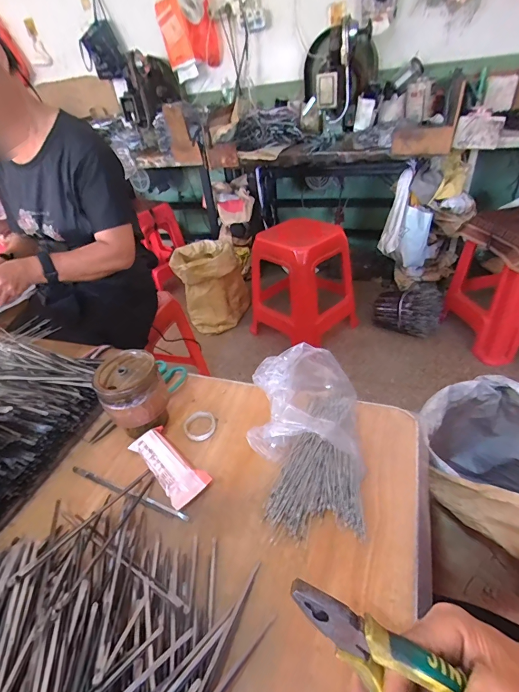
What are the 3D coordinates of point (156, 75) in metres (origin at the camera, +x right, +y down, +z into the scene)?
(-0.606, -1.591, 2.117)

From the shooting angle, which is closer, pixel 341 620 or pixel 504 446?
pixel 341 620

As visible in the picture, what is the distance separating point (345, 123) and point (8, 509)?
1.99 meters

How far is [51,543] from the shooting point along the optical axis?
36.4 cm

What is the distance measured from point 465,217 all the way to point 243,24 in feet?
4.89

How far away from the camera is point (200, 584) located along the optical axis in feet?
1.19

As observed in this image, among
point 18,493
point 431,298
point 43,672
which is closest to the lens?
point 43,672

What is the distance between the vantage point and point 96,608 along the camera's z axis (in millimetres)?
323

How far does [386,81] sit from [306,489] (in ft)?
6.79

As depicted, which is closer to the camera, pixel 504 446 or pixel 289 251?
pixel 504 446

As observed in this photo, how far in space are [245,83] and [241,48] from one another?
0.496ft

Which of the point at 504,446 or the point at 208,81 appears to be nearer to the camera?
the point at 504,446

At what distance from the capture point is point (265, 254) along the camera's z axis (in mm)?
1537

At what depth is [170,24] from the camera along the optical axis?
189.7cm

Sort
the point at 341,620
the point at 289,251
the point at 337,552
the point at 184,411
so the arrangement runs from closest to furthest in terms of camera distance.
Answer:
the point at 341,620 < the point at 337,552 < the point at 184,411 < the point at 289,251

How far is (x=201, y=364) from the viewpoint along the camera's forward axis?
1385 mm

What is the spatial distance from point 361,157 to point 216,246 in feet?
2.64

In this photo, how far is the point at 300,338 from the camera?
164.7 centimetres

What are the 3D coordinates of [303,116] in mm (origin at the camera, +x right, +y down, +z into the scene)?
(231, -1194, 1872)

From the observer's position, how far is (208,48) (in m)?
1.96

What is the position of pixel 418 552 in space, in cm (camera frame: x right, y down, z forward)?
(16.4, 21.3, 37.1)

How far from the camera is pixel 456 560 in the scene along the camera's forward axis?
0.59 meters

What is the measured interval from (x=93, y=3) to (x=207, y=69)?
2.436 ft
